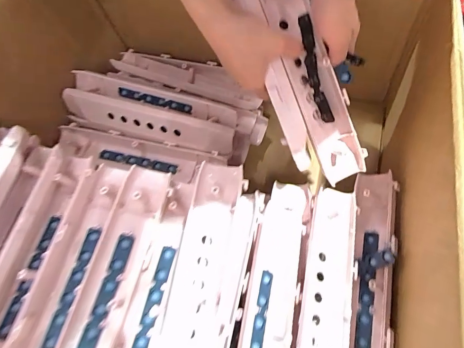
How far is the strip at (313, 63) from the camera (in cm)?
37.7
